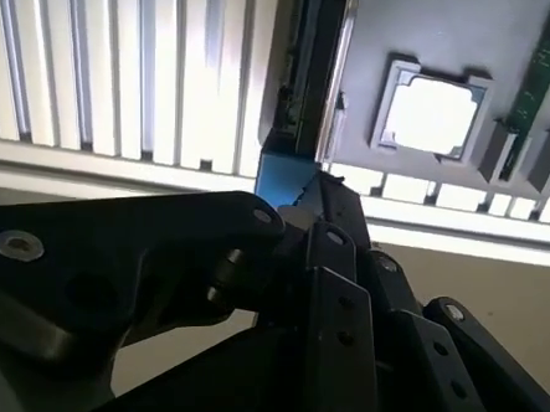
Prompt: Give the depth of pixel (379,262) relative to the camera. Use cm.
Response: 12.1

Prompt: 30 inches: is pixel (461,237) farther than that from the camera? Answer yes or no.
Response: No

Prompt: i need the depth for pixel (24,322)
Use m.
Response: 0.067

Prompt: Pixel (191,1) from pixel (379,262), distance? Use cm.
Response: 22.7

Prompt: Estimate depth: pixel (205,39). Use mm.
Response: 300

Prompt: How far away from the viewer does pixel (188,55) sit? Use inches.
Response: 12.0

